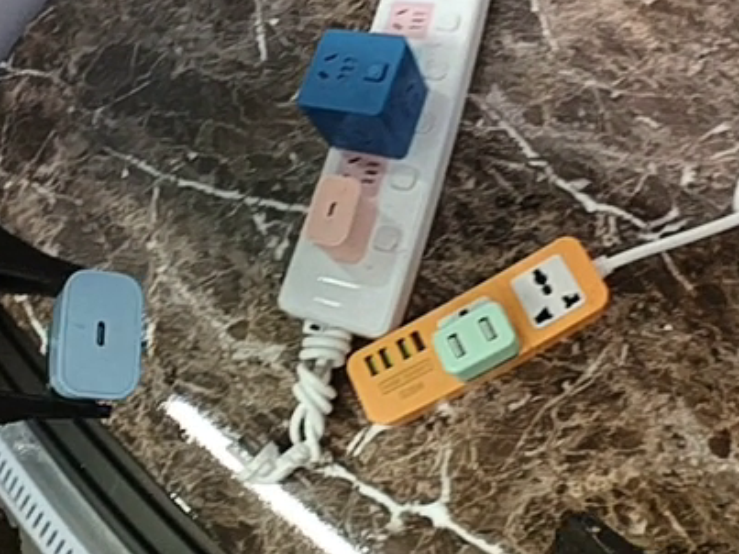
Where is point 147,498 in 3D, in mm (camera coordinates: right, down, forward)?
(-161, 167, 428)

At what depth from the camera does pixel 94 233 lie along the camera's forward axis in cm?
51.1

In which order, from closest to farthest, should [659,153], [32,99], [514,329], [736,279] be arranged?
[514,329] → [736,279] → [659,153] → [32,99]

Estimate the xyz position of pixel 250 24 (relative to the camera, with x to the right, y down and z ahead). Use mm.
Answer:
(-103, -225, 523)

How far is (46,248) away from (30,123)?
0.161m

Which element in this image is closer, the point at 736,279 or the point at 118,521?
the point at 736,279

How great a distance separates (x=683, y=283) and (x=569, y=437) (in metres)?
0.118

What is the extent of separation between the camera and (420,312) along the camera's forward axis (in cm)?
40.9

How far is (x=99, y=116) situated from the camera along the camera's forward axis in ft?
1.809

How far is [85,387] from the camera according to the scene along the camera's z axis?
185 mm

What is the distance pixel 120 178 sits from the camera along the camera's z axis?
52.0 cm

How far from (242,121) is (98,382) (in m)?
0.347

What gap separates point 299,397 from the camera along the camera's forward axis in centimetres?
38.8

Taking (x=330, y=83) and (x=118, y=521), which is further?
(x=118, y=521)

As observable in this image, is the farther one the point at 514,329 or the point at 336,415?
the point at 336,415

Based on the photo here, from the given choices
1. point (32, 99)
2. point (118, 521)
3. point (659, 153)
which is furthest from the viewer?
point (32, 99)

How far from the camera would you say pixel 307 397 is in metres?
0.387

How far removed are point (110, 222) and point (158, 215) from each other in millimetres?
52

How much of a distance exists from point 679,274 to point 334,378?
23.3 centimetres

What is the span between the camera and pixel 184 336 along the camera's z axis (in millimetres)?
456

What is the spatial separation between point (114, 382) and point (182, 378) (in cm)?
26.5

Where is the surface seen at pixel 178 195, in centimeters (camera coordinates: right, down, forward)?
(-15.6, -6.6, 49.4)

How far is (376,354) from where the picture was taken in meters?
0.378
